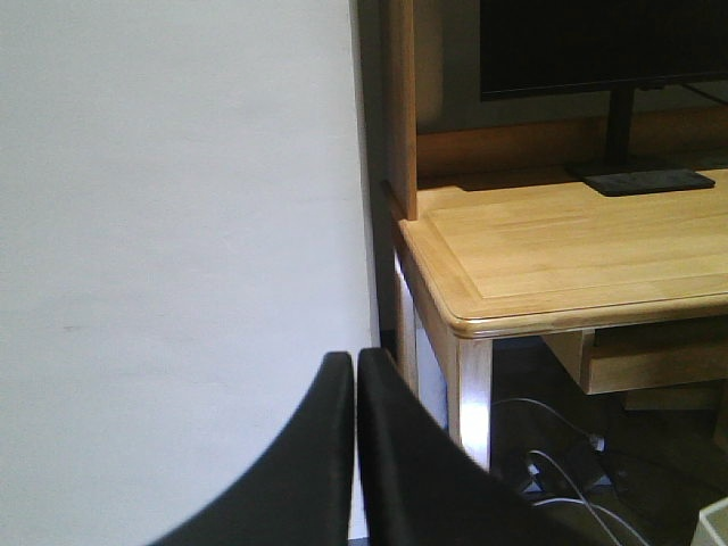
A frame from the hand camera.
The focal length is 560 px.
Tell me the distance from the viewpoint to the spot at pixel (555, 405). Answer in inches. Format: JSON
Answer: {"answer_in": 60.1}
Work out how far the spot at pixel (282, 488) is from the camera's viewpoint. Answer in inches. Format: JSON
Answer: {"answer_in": 2.8}
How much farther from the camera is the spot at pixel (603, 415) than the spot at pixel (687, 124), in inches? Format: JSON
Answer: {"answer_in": 16.6}
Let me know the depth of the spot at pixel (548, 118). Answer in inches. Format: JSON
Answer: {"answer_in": 42.0}
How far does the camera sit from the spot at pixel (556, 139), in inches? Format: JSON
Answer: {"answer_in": 40.7}
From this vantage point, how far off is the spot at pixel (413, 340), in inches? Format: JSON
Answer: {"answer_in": 36.0}
